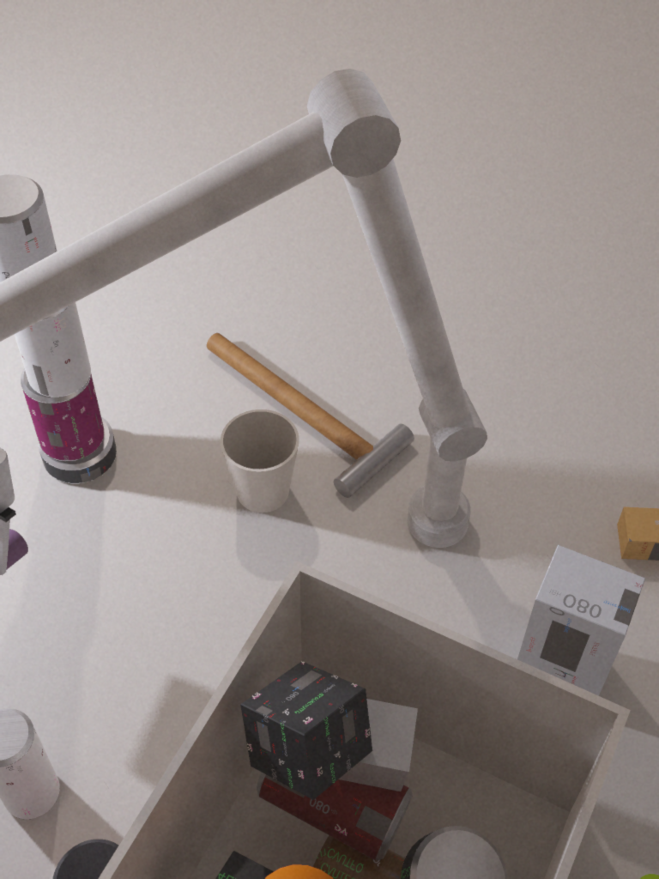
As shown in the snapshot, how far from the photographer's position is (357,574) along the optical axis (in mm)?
1234

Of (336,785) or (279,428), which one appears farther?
(279,428)

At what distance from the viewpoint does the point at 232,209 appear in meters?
0.830

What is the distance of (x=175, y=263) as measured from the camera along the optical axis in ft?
5.014

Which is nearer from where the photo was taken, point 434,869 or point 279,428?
point 434,869

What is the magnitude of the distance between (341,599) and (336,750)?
0.465ft

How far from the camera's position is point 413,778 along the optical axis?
3.583 feet

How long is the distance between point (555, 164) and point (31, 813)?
1138 mm

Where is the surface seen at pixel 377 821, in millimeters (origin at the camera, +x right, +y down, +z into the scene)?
(39, 316, 947)

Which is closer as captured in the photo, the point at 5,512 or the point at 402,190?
the point at 402,190

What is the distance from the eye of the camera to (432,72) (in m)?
1.801

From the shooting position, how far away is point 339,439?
1322 mm

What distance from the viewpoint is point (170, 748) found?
111.2 centimetres

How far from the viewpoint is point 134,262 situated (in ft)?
2.805

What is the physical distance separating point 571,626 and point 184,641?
1.312 feet

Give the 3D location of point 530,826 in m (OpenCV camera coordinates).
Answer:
(0.188, 0.361, 1.065)

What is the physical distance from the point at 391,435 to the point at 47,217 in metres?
0.474
